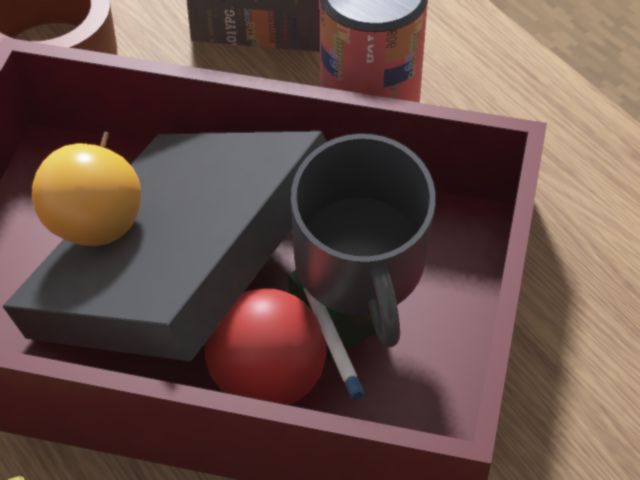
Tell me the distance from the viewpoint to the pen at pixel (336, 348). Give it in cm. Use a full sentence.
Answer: Relative to the camera, the pen at pixel (336, 348) sits at a depth of 74.7cm.
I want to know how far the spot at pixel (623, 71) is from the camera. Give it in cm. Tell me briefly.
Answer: The camera depth at the spot at pixel (623, 71) is 230.8cm.
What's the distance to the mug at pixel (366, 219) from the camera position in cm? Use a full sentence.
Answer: The z-distance from the camera to the mug at pixel (366, 219) is 79.8cm.
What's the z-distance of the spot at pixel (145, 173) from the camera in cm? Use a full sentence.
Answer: From the viewpoint of this photo, the spot at pixel (145, 173) is 86.3cm away.
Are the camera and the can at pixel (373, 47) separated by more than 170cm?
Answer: No.
